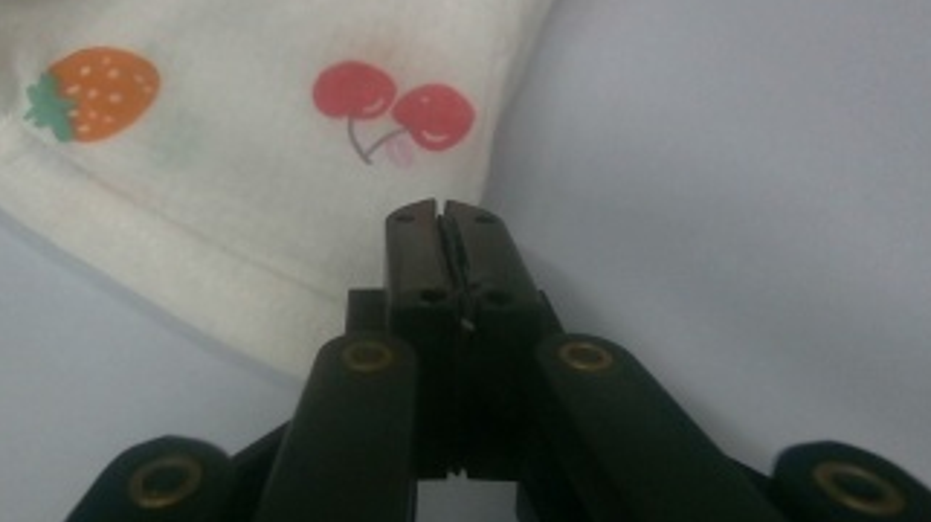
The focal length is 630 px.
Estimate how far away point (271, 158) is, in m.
0.110
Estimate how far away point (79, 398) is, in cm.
11.5
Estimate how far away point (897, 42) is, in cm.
13.1
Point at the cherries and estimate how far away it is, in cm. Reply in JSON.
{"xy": [395, 111], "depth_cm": 11.3}
